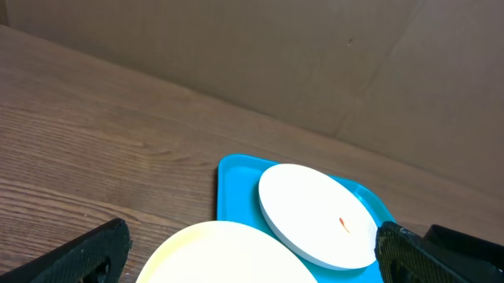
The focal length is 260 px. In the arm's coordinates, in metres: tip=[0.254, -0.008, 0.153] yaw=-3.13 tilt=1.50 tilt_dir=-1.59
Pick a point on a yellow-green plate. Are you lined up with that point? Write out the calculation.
Yellow-green plate: at (229, 255)
Going straight down, the gripper lands: below the image
Error right in the image ≈ 0.035 m
Error up in the image ≈ 0.096 m
Image right, in the arm's axes = (cos(yaw), sin(yaw)) = (cos(-3.13), sin(-3.13)) = (-1.000, -0.012)
Image up, in the arm's axes = (-sin(yaw), cos(yaw)) = (0.012, -1.000)
Move = error right * image right + error up * image up = 0.035 * (-1.000, -0.012) + 0.096 * (0.012, -1.000) = (-0.034, -0.096) m
New position = tip + move = (0.254, -0.008) + (-0.034, -0.096) = (0.220, -0.104) m
Distance to move = sqrt((-0.034)^2 + (-0.096)^2) = 0.102 m
Lined up (within 0.02 m)? 0.102 >= 0.02, so no
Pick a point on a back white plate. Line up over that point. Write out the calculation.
Back white plate: at (319, 214)
Going straight down, the gripper lands: below the image
Error right in the image ≈ 0.170 m
Error up in the image ≈ 0.210 m
Image right, in the arm's axes = (cos(yaw), sin(yaw)) = (cos(-3.13), sin(-3.13)) = (-1.000, -0.012)
Image up, in the arm's axes = (-sin(yaw), cos(yaw)) = (0.012, -1.000)
Move = error right * image right + error up * image up = 0.170 * (-1.000, -0.012) + 0.210 * (0.012, -1.000) = (-0.167, -0.212) m
New position = tip + move = (0.254, -0.008) + (-0.167, -0.212) = (0.087, -0.220) m
Distance to move = sqrt((-0.167)^2 + (-0.212)^2) = 0.270 m
Lined up to begin with (within 0.02 m)? 0.270 >= 0.02, so no
